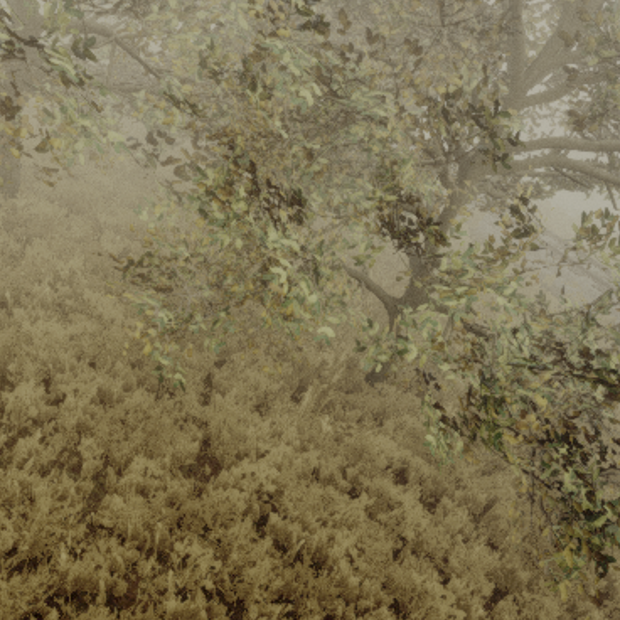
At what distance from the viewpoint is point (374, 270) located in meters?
12.0

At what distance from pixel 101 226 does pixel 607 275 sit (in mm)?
16062

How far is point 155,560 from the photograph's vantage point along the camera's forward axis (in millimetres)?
5858

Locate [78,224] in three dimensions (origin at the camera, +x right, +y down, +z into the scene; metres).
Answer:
(-4.36, -1.65, 10.05)

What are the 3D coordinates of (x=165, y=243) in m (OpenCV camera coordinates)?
(-1.79, -0.86, 6.67)

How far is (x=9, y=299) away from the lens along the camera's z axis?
783 cm

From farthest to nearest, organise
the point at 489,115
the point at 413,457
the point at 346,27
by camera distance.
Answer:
the point at 413,457 → the point at 346,27 → the point at 489,115

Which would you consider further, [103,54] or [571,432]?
[103,54]

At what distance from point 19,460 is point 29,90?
6125 millimetres

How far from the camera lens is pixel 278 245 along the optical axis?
4913 mm

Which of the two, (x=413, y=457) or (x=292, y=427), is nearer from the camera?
(x=292, y=427)

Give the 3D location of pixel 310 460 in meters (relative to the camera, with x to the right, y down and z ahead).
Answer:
(0.01, 1.89, 7.31)

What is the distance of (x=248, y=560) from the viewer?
18.4 feet

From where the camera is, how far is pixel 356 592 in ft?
20.1

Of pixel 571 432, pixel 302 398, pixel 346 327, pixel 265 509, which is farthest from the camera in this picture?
pixel 346 327

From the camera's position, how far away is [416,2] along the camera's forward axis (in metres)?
4.53

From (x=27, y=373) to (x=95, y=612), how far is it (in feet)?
9.95

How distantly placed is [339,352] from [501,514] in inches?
124

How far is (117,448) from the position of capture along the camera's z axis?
6496 millimetres

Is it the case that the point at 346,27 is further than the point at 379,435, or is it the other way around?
the point at 379,435

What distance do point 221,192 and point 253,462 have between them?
3471 mm

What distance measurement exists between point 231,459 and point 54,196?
686 cm

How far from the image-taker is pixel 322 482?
7.29 m
